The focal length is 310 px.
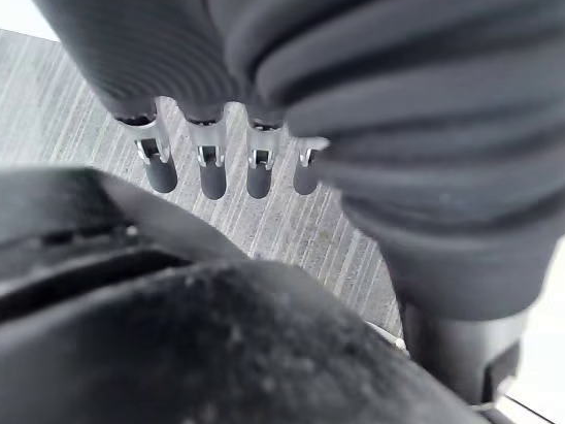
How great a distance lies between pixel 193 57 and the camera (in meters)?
0.08

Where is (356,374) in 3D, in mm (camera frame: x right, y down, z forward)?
(15, 33, 63)

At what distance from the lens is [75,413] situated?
4.7 cm

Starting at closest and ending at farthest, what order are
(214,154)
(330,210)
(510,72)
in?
(510,72)
(214,154)
(330,210)

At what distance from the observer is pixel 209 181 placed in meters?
0.21

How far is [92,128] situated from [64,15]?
2.689 ft

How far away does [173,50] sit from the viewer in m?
0.08

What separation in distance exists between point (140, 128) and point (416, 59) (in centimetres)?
11.3

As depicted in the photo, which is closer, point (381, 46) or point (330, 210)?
point (381, 46)

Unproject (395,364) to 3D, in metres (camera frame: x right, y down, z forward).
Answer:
(0.025, 0.034, 0.070)

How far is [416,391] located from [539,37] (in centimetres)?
6.7

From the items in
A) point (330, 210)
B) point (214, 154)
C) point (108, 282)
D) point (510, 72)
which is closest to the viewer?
point (510, 72)

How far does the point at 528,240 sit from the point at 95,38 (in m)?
0.10

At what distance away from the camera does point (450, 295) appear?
0.07m

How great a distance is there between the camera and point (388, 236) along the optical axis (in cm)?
7.2

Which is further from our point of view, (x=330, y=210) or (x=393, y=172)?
(x=330, y=210)

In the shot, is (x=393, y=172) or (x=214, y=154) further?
(x=214, y=154)

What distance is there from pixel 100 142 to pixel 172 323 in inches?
32.54

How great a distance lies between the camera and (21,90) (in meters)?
0.79

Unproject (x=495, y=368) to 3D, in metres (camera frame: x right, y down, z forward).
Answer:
(0.056, 0.041, 0.081)

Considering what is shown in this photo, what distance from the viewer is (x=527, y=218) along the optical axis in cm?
6.0

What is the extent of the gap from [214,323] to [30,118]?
3.165ft

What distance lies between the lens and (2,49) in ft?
2.64
